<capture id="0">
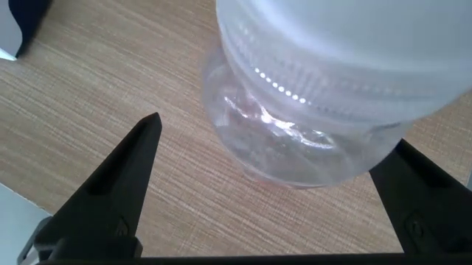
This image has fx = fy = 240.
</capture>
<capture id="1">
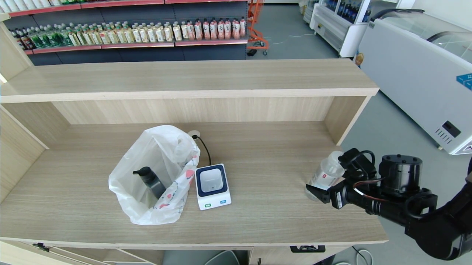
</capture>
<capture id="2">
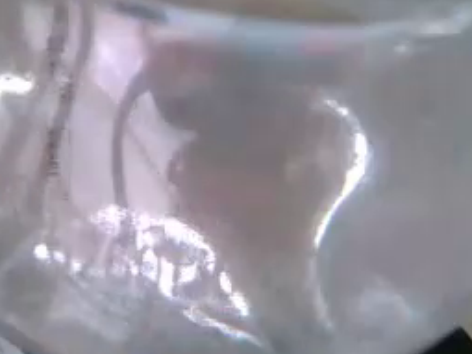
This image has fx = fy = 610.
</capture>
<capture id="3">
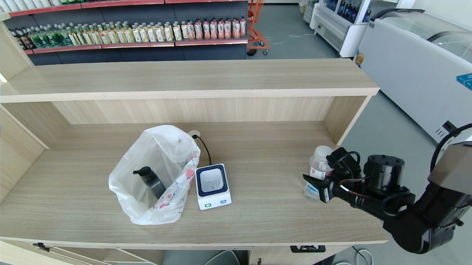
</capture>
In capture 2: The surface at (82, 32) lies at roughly 205 mm from the camera.
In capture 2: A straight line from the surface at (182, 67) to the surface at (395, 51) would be 77 mm long.
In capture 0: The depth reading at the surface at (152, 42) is 243 mm.
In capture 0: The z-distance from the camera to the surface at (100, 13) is 253 mm.
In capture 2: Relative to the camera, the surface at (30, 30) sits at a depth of 203 mm.
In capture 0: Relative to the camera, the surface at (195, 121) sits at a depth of 223 mm.
